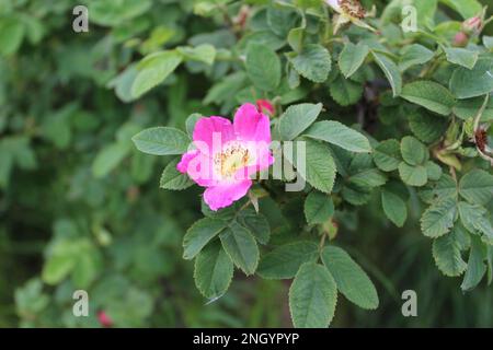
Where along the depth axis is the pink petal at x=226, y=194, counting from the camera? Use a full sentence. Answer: The distance from the camera to the pink petal at x=226, y=194 is 44.9 cm.
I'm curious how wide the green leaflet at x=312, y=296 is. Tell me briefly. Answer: Width-wise, the green leaflet at x=312, y=296 comes in at 2.1 cm.
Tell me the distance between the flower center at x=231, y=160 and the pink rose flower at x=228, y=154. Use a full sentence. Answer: Measured point to point, the flower center at x=231, y=160 and the pink rose flower at x=228, y=154 are 0.5 cm apart.
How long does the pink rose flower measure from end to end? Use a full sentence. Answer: The span of the pink rose flower along its longest direction is 4.7 cm.
